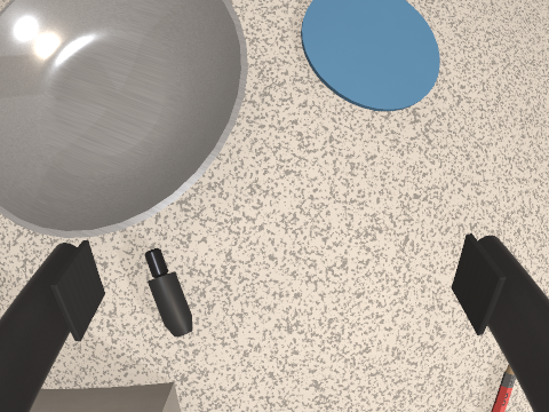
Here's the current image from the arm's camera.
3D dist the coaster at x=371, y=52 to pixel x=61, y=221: 193 millimetres
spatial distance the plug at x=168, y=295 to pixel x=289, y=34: 161 millimetres
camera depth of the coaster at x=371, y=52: 208 millimetres
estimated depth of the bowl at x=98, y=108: 187 millimetres
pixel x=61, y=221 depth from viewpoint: 151 millimetres
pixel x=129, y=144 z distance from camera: 187 millimetres
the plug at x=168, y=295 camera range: 171 millimetres
